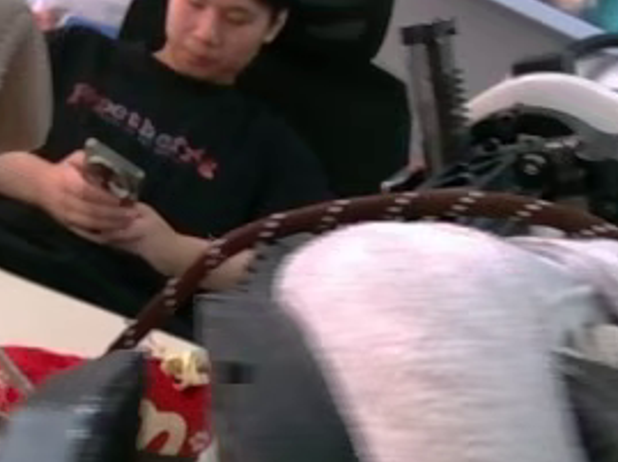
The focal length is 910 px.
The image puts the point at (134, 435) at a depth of 3.1 inches.
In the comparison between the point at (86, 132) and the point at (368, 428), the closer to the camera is the point at (368, 428).
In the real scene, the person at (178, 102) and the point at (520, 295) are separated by 49.2 inches, point to point.
